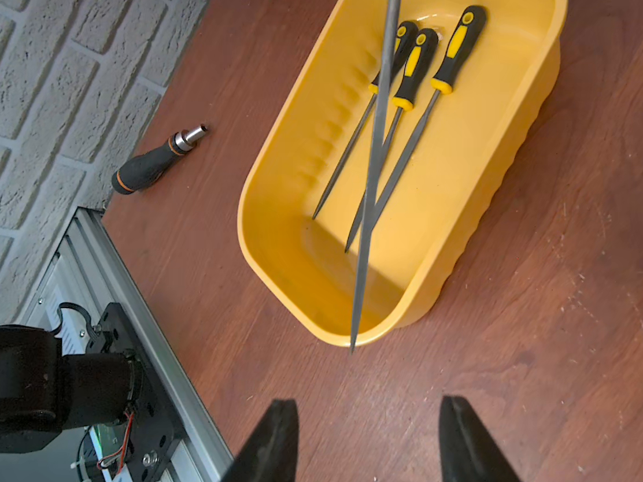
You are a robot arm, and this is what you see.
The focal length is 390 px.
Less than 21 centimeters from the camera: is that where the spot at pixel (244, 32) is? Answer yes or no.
No
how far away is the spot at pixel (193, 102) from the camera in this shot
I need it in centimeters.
51.1 centimeters
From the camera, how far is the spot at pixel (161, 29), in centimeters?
56.1 centimeters
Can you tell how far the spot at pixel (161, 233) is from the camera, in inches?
19.6 inches
